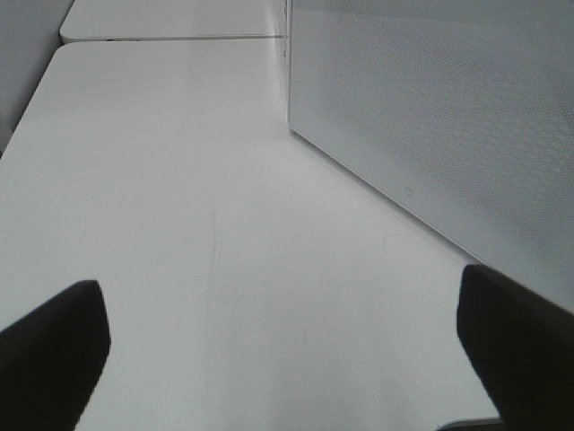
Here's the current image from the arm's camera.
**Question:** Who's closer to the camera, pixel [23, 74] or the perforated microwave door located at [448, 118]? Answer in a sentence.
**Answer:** Comparing how far pixel [23, 74] and the perforated microwave door located at [448, 118] are from the camera, the nearer is the perforated microwave door located at [448, 118].

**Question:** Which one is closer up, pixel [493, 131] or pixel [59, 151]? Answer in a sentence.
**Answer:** Measured from the camera, the closer of pixel [493, 131] and pixel [59, 151] is pixel [493, 131].

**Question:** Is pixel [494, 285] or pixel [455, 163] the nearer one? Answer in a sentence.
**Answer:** When pixel [494, 285] and pixel [455, 163] are compared by distance to the camera, the closer is pixel [494, 285].

